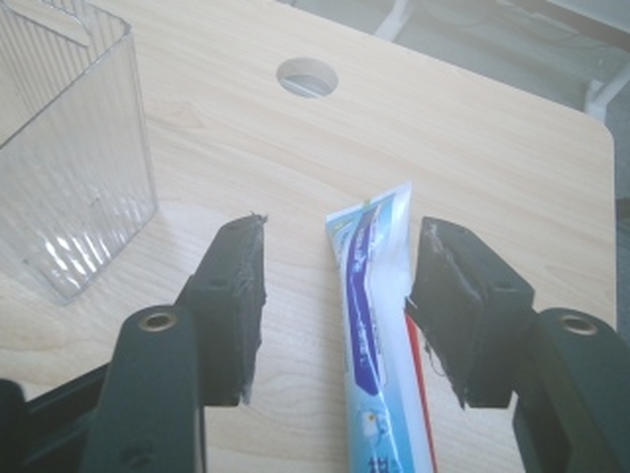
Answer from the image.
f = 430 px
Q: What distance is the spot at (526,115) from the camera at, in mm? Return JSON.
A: {"answer_mm": 359}
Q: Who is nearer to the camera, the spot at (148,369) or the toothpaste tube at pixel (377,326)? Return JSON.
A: {"answer": "spot at (148,369)"}
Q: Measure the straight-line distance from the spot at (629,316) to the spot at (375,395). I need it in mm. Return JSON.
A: {"answer_mm": 1183}
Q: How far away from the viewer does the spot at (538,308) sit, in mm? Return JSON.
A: {"answer_mm": 259}
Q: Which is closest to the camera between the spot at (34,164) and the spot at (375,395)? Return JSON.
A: {"answer": "spot at (34,164)"}
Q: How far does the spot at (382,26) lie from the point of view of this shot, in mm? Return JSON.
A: {"answer_mm": 1500}
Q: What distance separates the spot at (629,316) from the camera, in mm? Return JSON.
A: {"answer_mm": 1078}
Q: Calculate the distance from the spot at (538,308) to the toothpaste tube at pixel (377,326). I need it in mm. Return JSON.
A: {"answer_mm": 121}
